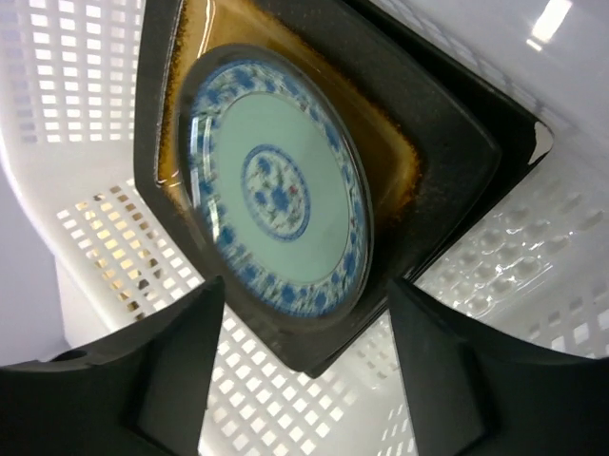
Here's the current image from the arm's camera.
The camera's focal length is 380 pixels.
Query: pointing line of jaws within 4.7 centimetres of the square dark-rimmed plate at [438, 142]
Result: No.
Query: At which pixel can you see a plastic bin, and how far away, in cm?
Result: [76, 95], 26 centimetres
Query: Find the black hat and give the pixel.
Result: Not in view.
Query: Give a pixel on a blue-white patterned plate, and its distance along the optical axis in cm.
Result: [271, 185], 20 centimetres
